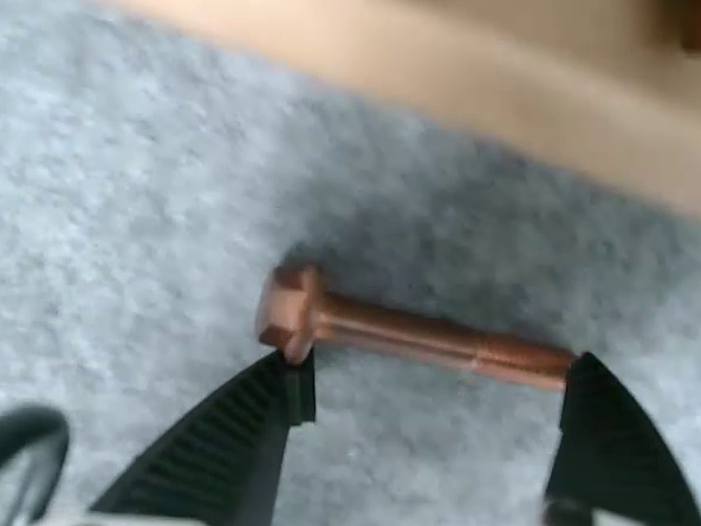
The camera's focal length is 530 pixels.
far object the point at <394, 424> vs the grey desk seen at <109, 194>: The point at <394, 424>.
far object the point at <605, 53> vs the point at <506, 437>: The point at <506, 437>.
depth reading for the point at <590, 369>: 11.0cm.
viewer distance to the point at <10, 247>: 10.8cm.
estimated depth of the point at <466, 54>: 9.2cm.
